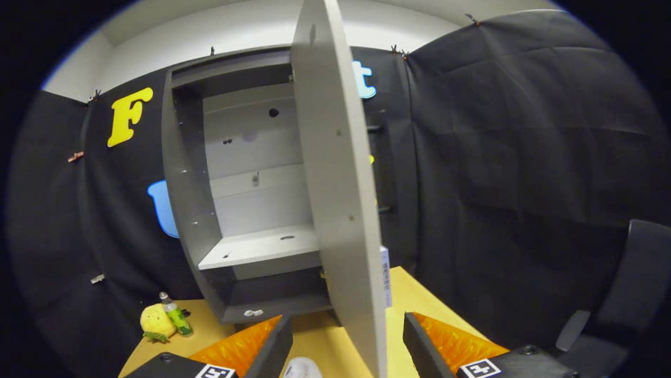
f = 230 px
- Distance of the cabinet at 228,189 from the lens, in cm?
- ~74.7 cm
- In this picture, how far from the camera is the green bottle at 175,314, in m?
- ~0.519 m
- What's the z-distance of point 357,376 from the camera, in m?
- ~0.374 m
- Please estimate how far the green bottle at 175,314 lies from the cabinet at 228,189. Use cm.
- ~52.7 cm
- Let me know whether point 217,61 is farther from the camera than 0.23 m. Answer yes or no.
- yes
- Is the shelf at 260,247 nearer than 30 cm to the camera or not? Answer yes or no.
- no
